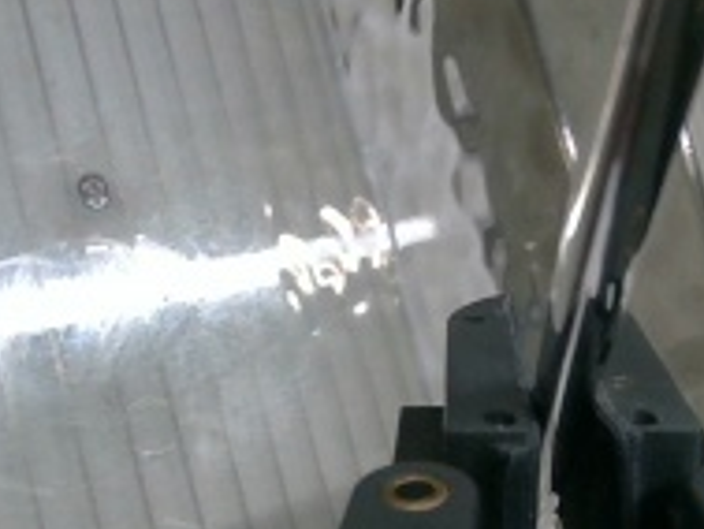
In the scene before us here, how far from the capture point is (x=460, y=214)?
0.646 ft

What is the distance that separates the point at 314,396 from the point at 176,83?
3.34 inches

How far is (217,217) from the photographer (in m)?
0.206

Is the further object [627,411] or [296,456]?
[296,456]

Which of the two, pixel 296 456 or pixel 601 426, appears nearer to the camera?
pixel 601 426

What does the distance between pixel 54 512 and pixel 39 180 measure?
71mm

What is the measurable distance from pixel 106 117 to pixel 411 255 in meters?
0.081

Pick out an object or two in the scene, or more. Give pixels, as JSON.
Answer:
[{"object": "thin rod", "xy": [646, 121]}]

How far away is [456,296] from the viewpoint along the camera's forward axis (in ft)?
0.667

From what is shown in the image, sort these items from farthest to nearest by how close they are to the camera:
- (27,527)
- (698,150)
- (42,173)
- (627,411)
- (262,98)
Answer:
1. (698,150)
2. (262,98)
3. (42,173)
4. (27,527)
5. (627,411)

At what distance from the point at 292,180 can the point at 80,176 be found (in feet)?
0.170

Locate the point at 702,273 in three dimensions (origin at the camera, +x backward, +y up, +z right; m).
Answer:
(-0.182, -0.002, 0.083)

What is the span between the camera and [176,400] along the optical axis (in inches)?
7.39

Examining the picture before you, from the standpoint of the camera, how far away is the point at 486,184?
0.187 metres

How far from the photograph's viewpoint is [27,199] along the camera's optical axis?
18.7cm

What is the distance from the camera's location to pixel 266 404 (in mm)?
197

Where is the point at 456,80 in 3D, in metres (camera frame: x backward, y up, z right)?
(-0.192, 0.043, 0.025)

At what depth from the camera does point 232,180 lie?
0.210 m
